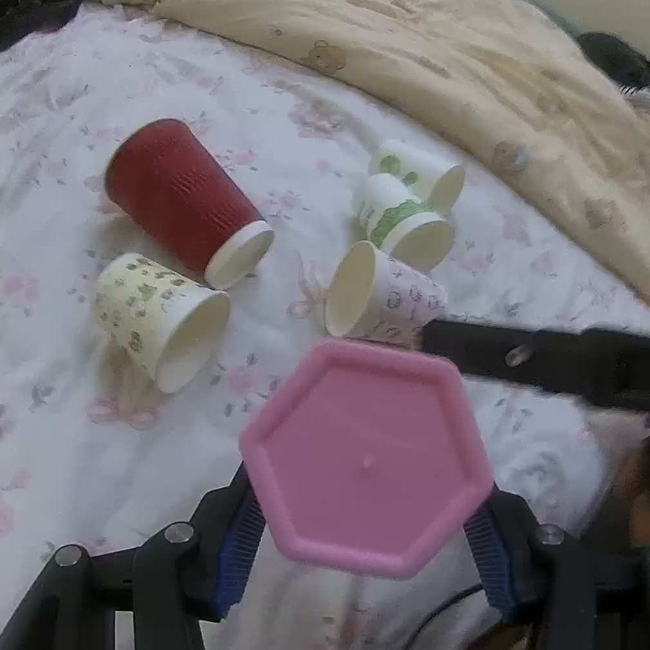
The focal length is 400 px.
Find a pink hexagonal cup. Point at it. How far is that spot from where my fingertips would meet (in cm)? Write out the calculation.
Where the fingertips would meet: at (362, 460), depth ≈ 13.1 cm
Pink hexagonal cup: at (366, 459), depth ≈ 7.3 cm
Forward = object depth − fingertip depth = 7.3 − 13.1 = -5.8 cm
Right of the fingertips ≈ 0.1 cm
Down from the fingertips ≈ -1.5 cm
Straight-line distance = √(forward² + right² + down²) = √((-5.8)² + 0.1² + (-1.5)²) = 6.0 cm
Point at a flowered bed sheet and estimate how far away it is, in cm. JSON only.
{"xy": [36, 447], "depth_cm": 17.9}
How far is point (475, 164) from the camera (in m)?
0.46
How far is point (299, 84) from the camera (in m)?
0.43
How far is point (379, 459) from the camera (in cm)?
7.3
